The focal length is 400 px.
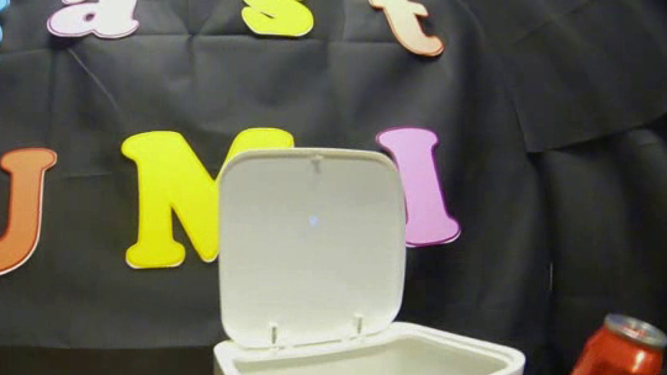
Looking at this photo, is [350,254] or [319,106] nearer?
[350,254]

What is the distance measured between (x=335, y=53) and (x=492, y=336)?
848 mm

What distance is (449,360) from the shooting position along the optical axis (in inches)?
11.49

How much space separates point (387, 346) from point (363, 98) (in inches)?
28.56

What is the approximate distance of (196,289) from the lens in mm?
661

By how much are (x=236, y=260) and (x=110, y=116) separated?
57.4cm

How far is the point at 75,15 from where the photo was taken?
2.398ft

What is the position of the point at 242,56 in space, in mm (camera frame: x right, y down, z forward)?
(-185, -352, 867)

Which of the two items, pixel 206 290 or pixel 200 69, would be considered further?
pixel 200 69

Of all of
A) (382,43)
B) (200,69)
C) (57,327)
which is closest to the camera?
(57,327)

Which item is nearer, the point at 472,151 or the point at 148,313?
the point at 148,313

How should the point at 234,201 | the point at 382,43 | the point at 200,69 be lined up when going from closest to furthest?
the point at 234,201 → the point at 200,69 → the point at 382,43

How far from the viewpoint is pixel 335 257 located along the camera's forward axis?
0.369 m

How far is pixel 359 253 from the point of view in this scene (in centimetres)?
38.1

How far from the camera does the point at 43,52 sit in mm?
676

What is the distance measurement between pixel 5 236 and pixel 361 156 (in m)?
0.640

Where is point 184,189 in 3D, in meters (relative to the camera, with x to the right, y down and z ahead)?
(-0.282, 0.001, 0.711)

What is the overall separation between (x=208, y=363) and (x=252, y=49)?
0.778 m

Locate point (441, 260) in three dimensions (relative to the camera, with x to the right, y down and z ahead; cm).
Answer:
(25.5, 17.0, 86.0)

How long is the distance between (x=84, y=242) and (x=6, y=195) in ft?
0.653

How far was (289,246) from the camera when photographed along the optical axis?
34.9 centimetres

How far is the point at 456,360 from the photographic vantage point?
0.931 ft

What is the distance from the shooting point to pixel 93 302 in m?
0.559
